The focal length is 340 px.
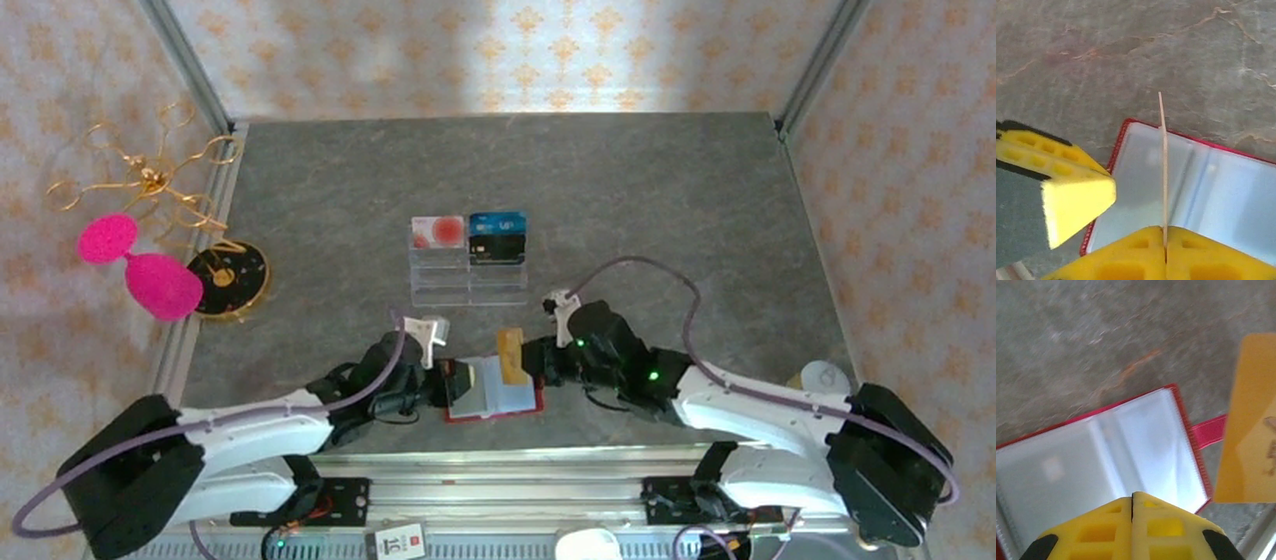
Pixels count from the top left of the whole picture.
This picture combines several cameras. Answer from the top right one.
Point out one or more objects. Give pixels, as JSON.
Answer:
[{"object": "gold credit card", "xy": [1165, 163]}]

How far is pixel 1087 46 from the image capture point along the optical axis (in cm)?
31.0

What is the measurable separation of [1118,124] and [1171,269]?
0.196m

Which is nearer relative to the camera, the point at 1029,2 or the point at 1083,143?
the point at 1083,143

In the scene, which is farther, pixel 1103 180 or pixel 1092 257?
pixel 1103 180

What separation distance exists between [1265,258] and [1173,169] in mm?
73

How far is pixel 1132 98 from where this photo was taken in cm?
25.6

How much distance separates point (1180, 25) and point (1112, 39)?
7.1 centimetres

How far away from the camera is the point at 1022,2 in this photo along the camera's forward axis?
0.420 meters

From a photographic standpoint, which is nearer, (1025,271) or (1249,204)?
(1249,204)

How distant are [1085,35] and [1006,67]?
0.439ft

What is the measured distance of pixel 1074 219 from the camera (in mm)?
165

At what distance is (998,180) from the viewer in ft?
0.498

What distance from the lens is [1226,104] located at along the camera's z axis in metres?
0.204

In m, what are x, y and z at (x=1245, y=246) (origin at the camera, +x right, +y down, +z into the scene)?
(0.056, 0.054, 0.169)

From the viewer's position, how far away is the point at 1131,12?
0.282 metres

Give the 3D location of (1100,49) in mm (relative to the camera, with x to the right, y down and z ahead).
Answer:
(-31, -80, 297)

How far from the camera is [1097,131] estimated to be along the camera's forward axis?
273 mm
